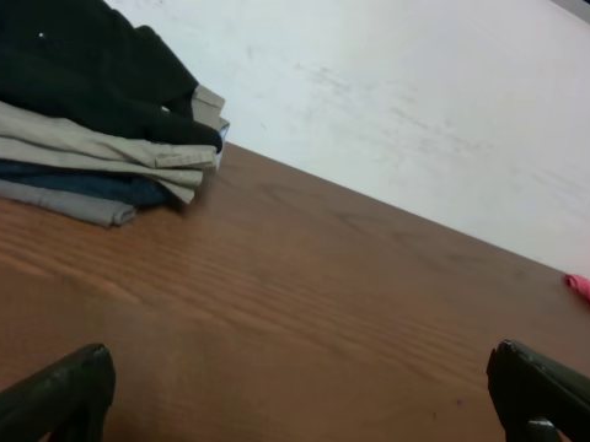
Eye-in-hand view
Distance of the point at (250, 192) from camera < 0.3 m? no
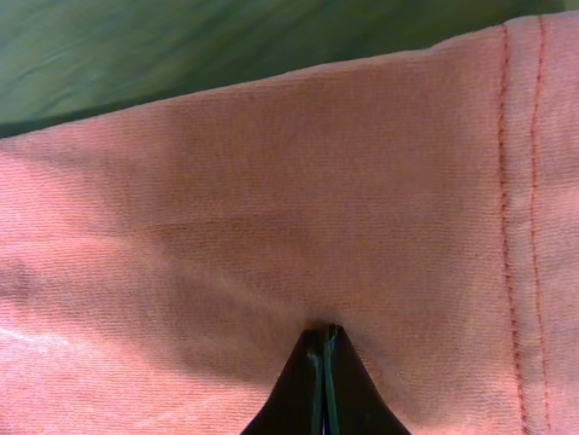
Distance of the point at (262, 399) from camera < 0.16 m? yes
